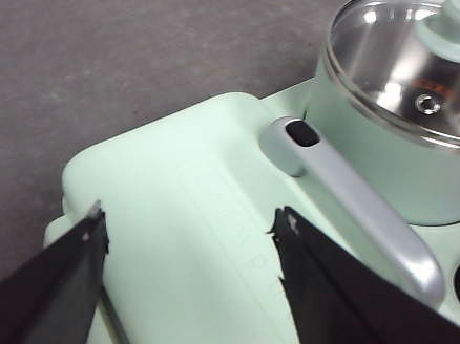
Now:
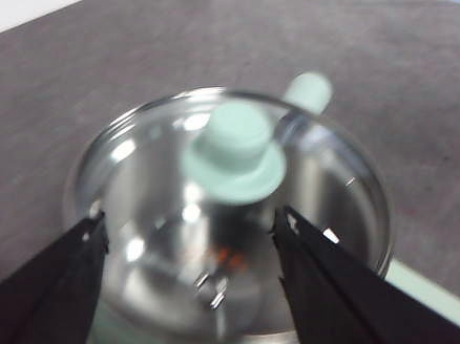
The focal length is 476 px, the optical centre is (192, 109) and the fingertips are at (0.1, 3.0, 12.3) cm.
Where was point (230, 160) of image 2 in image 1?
[457, 32]
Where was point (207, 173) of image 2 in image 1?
[433, 40]
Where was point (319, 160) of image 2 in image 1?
out of view
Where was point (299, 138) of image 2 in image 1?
out of view
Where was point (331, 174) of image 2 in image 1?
out of view
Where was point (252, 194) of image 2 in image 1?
out of view
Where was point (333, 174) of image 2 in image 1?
out of view
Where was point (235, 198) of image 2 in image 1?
[453, 58]
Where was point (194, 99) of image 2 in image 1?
out of view
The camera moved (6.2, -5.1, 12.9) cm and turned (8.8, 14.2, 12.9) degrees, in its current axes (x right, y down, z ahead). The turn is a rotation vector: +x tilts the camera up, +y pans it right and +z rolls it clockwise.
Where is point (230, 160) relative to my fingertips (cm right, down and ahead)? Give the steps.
Match in image 1: (457, 32)
Lens distortion: small
Without the rotation = (457, 32) rotated by (-8.8, -14.2, -12.9) degrees = (303, 71)
Disparity in y = 71 - 160 = -89 px
Pixels from centre = 71 - 109 = -38 px
Depth = (focal length × move down - pixels from centre × move ahead) / disparity = (476 × (-5.1) - (-38) × 12.9) / (-89) = (-2427.6 - (-490.2)) / (-89) = -1937.4 / (-89) = 21.8 cm
Right of the camera = (x - centre x) × depth / focal length = (230 - 192) × 21.8 / 476 = 1.7 cm
Down from the camera = (y - centre y) × depth / focal length = (160 - 109) × 21.8 / 476 = 2.3 cm
Offset = (right, down, depth) - fingertips = (1.7, 2.3, 21.8) - (0.1, 3.0, 12.3) = (1.6, -0.7, 9.5) cm
Between the fingers? no
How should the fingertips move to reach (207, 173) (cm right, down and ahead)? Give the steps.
Match in image 1: (433, 40)
Lens distortion: small
Without the rotation = (433, 40) rotated by (-8.8, -14.2, -12.9) degrees = (286, 82)
Disparity in y = 82 - 173 = -91 px
Pixels from centre = 82 - 109 = -27 px
Depth = (focal length × move down - pixels from centre × move ahead) / disparity = (476 × (-5.1) - (-27) × 12.9) / (-91) = (-2427.6 - (-348.3)) / (-91) = -2079.3 / (-91) = 22.8 cm
Right of the camera = (x - centre x) × depth / focal length = (207 - 192) × 22.8 / 476 = 0.7 cm
Down from the camera = (y - centre y) × depth / focal length = (173 - 109) × 22.8 / 476 = 3.1 cm
Offset = (right, down, depth) - fingertips = (0.7, 3.1, 22.8) - (0.1, 3.0, 12.3) = (0.6, 0.1, 10.5) cm
Between the fingers? no
